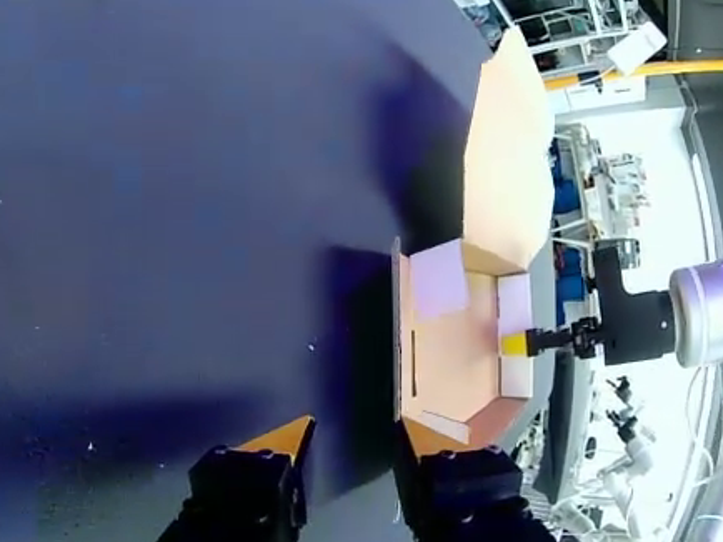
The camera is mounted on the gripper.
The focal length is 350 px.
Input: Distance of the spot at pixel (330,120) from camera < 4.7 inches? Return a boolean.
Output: False
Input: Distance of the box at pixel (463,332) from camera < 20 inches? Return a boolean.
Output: True
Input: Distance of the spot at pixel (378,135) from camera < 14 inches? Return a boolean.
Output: True
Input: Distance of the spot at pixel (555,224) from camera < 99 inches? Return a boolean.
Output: False
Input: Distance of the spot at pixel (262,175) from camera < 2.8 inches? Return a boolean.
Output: False
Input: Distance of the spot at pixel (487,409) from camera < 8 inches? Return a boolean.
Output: False
